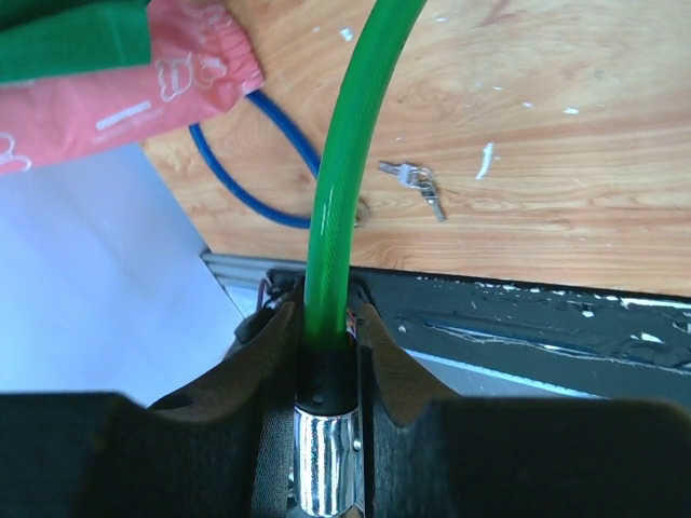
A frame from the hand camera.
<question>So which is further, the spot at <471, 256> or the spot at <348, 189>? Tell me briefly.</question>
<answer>That would be the spot at <471, 256>.</answer>
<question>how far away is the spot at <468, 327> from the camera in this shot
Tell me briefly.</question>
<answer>It's 46.5 centimeters away.</answer>
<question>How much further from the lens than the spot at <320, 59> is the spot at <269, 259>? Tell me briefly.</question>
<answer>Approximately 29.8 centimeters.</answer>
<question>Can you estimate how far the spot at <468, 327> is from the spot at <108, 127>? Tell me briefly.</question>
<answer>The distance is about 36.4 centimeters.</answer>
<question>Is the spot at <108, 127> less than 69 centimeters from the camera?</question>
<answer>Yes</answer>
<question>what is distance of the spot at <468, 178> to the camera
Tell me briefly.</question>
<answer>Depth: 34.9 centimeters.</answer>
